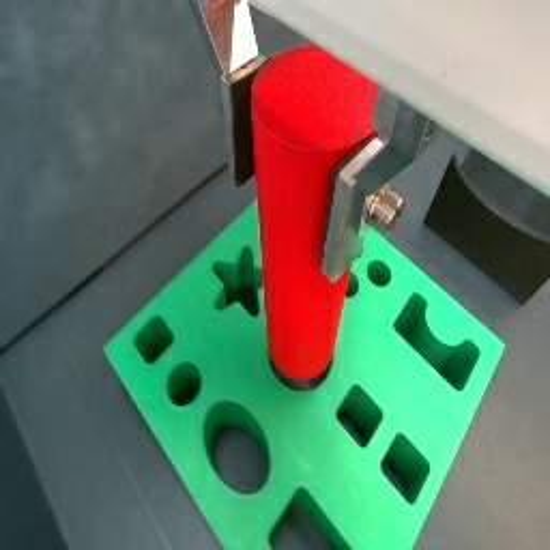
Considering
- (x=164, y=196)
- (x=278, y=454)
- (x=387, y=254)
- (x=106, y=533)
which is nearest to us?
(x=278, y=454)

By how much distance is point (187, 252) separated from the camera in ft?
1.20

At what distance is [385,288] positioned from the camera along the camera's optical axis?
0.29 meters

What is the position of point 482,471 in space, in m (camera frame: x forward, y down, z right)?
(0.274, 0.120, 0.176)

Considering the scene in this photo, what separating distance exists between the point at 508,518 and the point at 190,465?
0.25 meters

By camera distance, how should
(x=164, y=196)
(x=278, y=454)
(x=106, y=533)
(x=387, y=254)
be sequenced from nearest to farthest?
(x=278, y=454)
(x=106, y=533)
(x=387, y=254)
(x=164, y=196)

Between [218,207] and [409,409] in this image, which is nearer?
[409,409]

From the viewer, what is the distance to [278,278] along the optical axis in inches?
7.01

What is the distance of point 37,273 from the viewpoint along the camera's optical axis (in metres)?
0.32

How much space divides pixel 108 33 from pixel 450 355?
1.311ft

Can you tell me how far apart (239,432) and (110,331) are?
0.483 ft

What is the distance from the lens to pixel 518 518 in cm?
26.0

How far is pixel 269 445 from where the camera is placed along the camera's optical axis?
23.4 cm

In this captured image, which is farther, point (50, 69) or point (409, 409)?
point (50, 69)

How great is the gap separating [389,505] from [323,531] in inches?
2.13

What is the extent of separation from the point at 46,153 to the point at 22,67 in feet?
0.19

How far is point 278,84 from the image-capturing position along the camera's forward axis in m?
0.13

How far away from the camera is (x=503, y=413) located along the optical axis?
0.29 m

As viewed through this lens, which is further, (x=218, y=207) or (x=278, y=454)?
(x=218, y=207)

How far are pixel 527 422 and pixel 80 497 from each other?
0.38 metres

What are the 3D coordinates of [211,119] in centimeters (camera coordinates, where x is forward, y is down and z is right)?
(40.5, -14.3, -6.9)

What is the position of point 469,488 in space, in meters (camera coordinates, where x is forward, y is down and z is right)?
(0.269, 0.128, 0.162)

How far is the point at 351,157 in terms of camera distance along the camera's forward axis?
127mm
